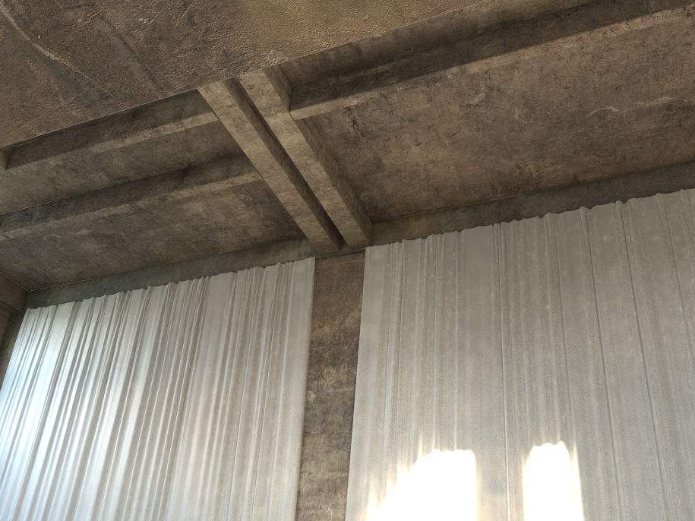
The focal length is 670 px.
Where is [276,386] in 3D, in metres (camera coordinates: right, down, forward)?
(-1.32, 2.33, 12.15)

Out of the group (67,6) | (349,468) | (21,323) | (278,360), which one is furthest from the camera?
(21,323)

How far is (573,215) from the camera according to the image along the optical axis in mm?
11743

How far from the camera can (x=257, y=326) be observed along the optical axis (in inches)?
514

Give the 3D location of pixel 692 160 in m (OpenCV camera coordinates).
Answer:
(5.87, -1.68, 11.57)

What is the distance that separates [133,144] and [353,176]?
3.94 metres

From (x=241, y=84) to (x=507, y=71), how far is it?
3953 millimetres

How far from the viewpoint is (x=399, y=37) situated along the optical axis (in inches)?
396

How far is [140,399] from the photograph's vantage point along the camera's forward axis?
13.2m

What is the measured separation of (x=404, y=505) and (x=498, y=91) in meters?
6.58

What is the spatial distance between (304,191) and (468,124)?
313 cm

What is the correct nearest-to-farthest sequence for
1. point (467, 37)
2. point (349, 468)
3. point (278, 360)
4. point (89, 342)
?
point (467, 37), point (349, 468), point (278, 360), point (89, 342)

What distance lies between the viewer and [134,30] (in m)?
3.49

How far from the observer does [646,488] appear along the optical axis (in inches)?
347

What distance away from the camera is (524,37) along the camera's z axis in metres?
9.51

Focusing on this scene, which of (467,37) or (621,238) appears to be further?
(621,238)

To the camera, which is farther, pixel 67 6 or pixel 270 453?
pixel 270 453

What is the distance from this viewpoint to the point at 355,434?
10.9 metres

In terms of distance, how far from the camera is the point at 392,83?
33.0 ft

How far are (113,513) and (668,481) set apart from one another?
9421 mm

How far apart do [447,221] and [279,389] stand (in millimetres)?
4524

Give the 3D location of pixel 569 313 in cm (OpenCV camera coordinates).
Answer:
(359, 85, 1070)

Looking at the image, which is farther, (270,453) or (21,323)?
(21,323)
